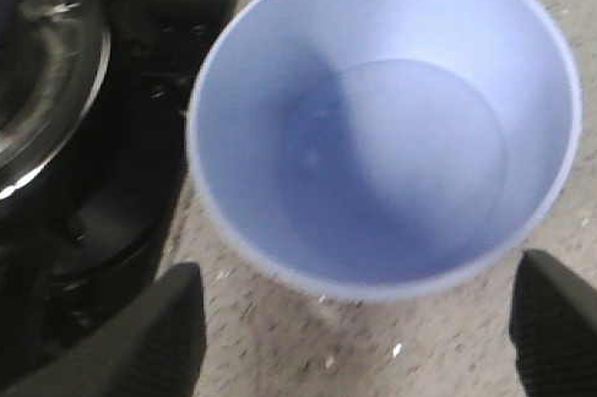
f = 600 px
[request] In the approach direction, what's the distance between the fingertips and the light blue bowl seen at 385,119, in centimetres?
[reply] 17.6 cm.
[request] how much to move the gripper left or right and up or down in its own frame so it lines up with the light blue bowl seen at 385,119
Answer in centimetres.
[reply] Right by 1.4 cm; down by 2.3 cm.
